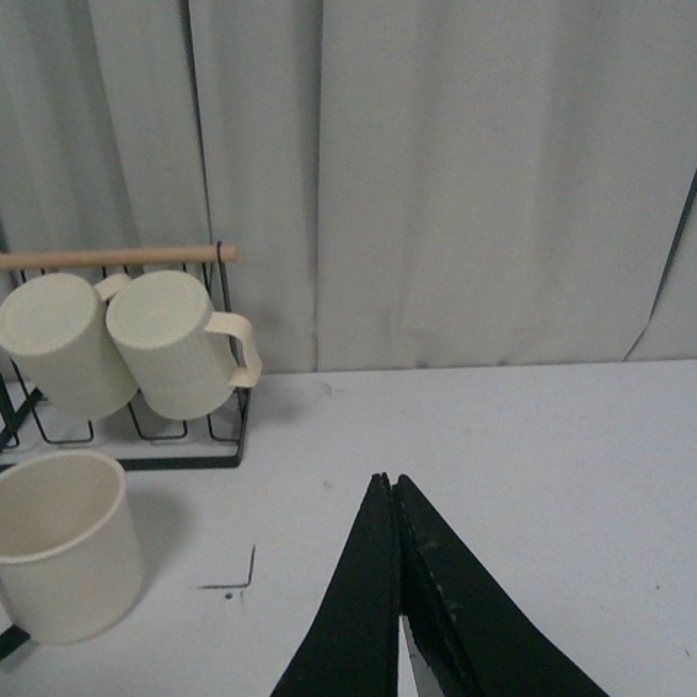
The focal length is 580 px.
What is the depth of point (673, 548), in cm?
41.2
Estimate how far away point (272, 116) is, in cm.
45.9
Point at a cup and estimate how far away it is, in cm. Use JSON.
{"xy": [50, 530], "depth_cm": 40.2}
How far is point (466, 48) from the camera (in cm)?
43.5
